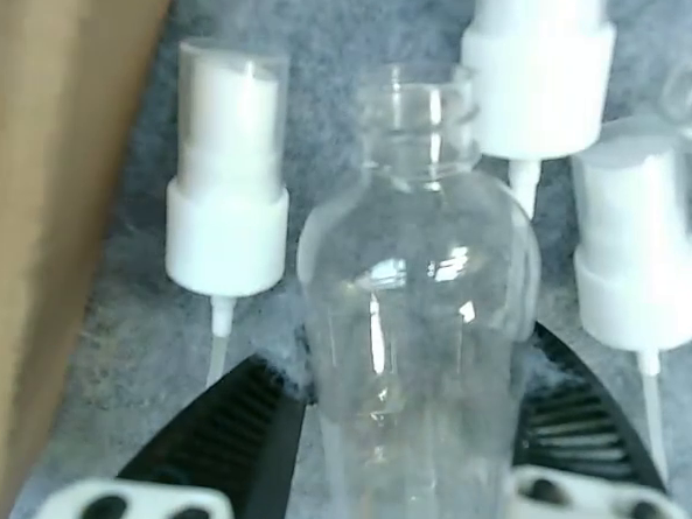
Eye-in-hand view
<question>How much farther from the viewer is the spot at pixel (134, 362) than the spot at pixel (74, 216)? In meters, please.</question>
<answer>0.055 meters</answer>
<question>How much farther from the viewer is the spot at pixel (34, 411) than the spot at pixel (598, 49)? In meters, please.</question>
<answer>0.035 meters</answer>
<question>distance the spot at pixel (100, 159) and the spot at pixel (74, 216)
In meters, please.</question>
<answer>0.010 meters</answer>
<question>Depth reading at the spot at pixel (687, 85)? In meters, please.</question>
<answer>0.095 meters</answer>
<question>How far does the camera sit from the spot at pixel (100, 159)? In meters, please.</question>
<answer>0.086 meters</answer>
